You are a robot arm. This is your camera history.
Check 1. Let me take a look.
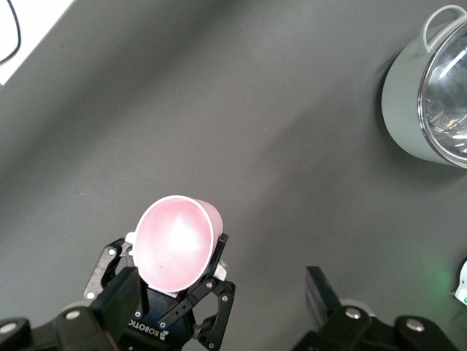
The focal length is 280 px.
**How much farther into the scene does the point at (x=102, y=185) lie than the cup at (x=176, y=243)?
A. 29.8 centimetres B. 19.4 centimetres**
A. 29.8 centimetres

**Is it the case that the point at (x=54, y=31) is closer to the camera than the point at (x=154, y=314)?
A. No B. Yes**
A. No

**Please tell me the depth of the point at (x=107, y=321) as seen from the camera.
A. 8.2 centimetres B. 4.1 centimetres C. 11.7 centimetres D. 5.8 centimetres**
C. 11.7 centimetres

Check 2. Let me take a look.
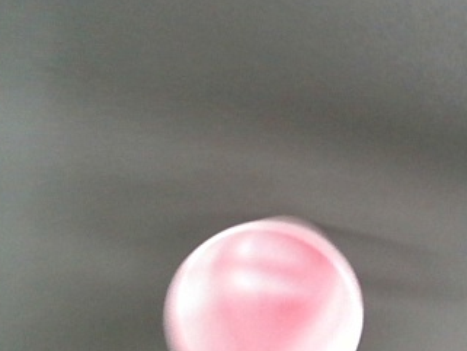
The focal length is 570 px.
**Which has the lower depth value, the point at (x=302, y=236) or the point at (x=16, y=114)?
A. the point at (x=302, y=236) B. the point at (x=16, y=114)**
A. the point at (x=302, y=236)

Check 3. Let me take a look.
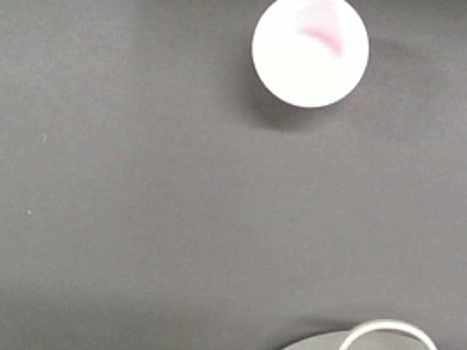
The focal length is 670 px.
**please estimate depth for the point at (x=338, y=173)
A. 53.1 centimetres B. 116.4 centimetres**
A. 53.1 centimetres

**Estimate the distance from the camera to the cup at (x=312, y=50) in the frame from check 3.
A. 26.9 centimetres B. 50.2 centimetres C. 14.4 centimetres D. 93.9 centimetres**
B. 50.2 centimetres

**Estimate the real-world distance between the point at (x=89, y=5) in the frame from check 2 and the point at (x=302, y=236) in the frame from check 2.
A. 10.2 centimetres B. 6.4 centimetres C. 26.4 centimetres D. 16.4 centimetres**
D. 16.4 centimetres

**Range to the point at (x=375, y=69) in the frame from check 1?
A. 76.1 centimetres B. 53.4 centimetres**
B. 53.4 centimetres

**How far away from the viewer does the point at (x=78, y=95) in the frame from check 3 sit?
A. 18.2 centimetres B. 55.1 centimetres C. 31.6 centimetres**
B. 55.1 centimetres

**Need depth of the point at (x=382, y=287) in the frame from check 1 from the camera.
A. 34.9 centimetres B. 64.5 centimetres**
B. 64.5 centimetres

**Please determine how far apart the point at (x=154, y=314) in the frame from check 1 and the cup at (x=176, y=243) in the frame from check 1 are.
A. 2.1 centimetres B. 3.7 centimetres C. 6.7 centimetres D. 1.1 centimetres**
C. 6.7 centimetres

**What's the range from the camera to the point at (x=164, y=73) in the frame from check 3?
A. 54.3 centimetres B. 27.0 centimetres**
A. 54.3 centimetres

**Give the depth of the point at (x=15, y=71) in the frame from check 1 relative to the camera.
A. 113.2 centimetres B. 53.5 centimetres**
B. 53.5 centimetres

